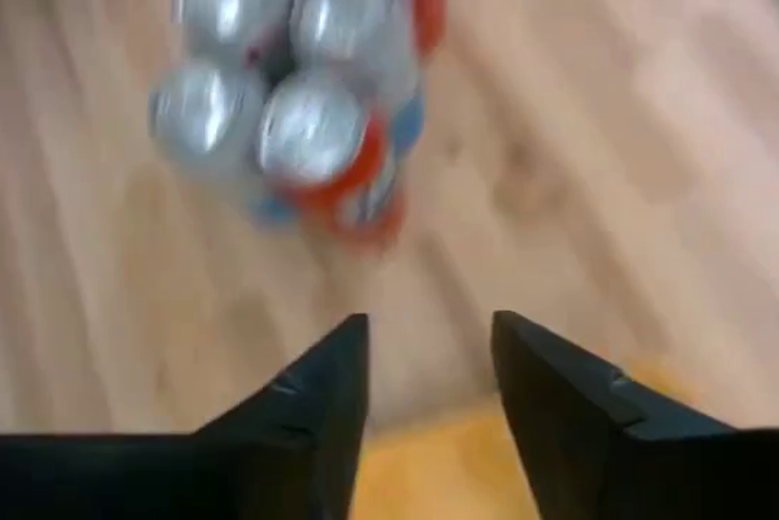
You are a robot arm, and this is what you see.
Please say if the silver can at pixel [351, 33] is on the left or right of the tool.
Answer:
left
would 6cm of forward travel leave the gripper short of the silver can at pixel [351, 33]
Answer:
Yes
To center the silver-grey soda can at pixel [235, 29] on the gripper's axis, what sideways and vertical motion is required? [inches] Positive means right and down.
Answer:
[-3.7, -3.2]
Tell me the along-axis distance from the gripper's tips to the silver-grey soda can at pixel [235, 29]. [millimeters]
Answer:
173
